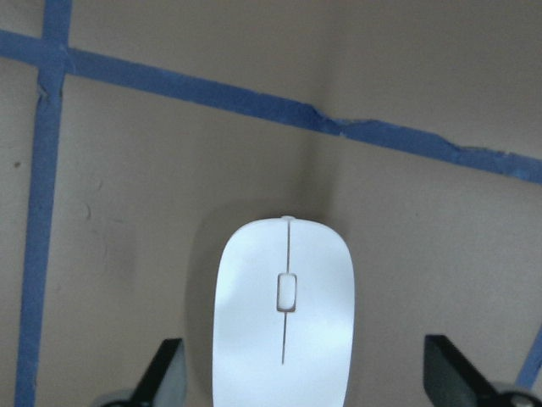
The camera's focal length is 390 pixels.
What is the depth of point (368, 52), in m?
0.15
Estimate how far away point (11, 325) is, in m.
0.18
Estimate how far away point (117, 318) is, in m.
0.18
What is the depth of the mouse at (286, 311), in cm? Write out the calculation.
Real size ≈ 5.7 cm
Edges: (214, 311), (354, 311)
Apparent size = 354 − 214 = 140 px
Distance = focal length × real size / apparent size = 390 × 5.7 / 140 = 15.9 cm
